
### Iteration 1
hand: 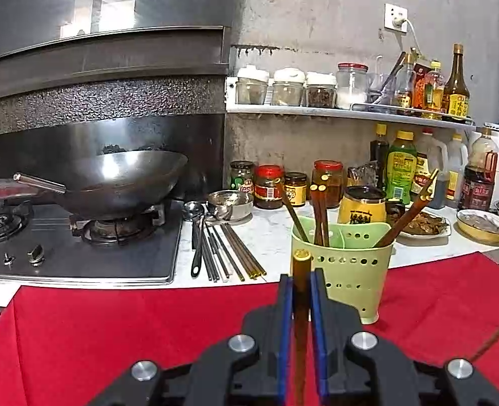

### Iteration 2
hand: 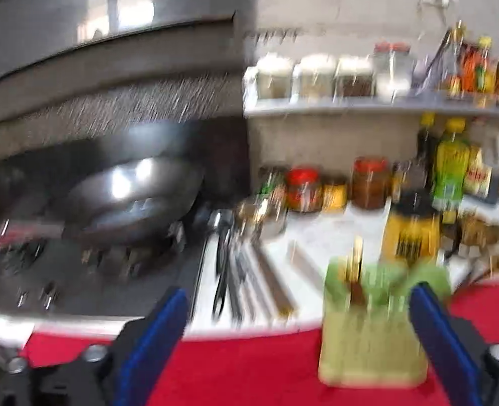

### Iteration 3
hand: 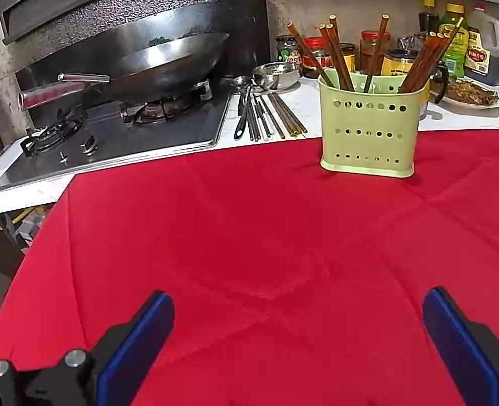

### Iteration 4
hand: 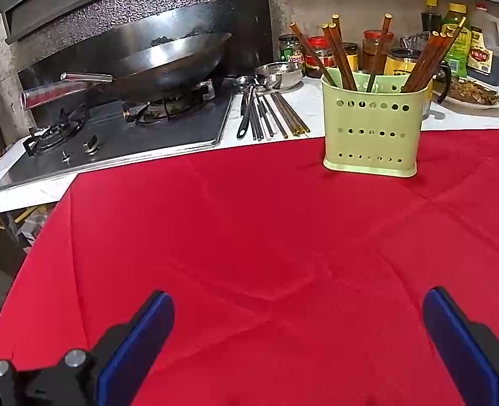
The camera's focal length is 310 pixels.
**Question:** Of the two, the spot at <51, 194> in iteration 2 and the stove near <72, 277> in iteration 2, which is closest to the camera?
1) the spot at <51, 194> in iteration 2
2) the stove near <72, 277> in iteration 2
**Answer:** 2

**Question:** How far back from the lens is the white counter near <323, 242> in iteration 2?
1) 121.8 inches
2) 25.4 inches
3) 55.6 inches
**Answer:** 2

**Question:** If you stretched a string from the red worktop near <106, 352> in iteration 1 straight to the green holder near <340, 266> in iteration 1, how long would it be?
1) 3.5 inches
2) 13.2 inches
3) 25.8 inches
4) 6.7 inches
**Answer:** 2

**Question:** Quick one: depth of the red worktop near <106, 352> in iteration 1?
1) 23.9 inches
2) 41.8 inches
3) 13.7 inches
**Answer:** 3

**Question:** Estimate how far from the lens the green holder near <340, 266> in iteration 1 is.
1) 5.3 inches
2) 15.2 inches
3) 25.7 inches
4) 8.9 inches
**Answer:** 2

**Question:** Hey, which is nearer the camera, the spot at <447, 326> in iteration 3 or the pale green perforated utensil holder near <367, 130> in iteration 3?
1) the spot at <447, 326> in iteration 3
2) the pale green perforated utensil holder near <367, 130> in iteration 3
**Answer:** 1

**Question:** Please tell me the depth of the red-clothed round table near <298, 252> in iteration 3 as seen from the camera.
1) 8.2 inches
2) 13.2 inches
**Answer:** 2

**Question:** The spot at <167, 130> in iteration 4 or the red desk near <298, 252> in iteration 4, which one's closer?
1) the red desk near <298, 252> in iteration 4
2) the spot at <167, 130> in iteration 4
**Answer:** 1

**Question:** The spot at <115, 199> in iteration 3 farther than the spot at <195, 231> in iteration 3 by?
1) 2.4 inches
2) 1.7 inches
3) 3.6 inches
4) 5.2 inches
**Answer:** 3

